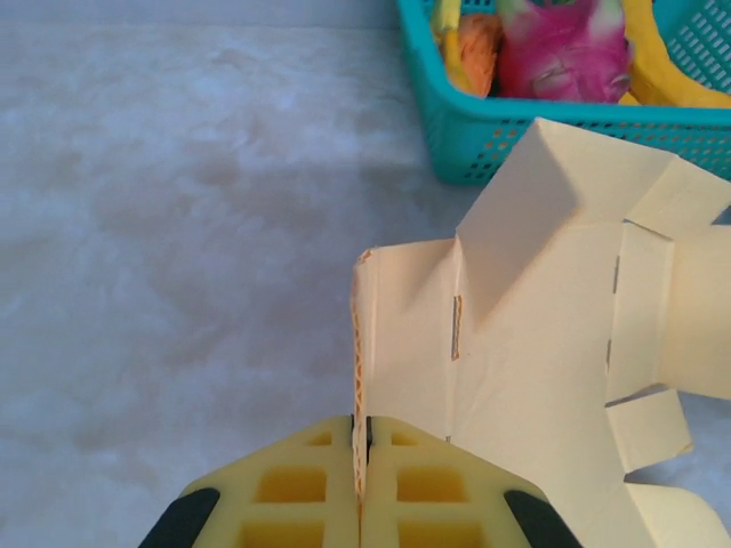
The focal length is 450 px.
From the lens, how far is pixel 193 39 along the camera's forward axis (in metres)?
0.430

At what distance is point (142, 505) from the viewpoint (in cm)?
22.9

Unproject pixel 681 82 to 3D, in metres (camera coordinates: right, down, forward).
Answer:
(0.268, -0.162, 0.369)

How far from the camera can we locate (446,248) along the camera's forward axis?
125 millimetres

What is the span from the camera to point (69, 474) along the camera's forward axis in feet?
0.760

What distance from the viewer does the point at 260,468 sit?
0.069 meters

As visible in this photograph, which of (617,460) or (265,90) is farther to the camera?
(265,90)

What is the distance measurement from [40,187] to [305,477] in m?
0.348

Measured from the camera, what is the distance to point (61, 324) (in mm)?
272

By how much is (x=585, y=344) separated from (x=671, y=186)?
0.082 metres

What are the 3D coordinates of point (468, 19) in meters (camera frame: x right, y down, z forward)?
(0.097, -0.226, 0.391)

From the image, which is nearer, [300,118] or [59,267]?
[59,267]

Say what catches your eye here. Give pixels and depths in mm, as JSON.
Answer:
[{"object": "paper box", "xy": [537, 343], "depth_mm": 183}, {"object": "table", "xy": [171, 285], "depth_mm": 294}]

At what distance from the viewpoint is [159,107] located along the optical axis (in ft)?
1.239

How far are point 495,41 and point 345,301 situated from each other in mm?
266

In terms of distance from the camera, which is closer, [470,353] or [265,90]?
[470,353]

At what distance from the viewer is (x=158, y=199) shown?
32.9cm

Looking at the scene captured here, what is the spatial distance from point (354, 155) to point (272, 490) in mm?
334
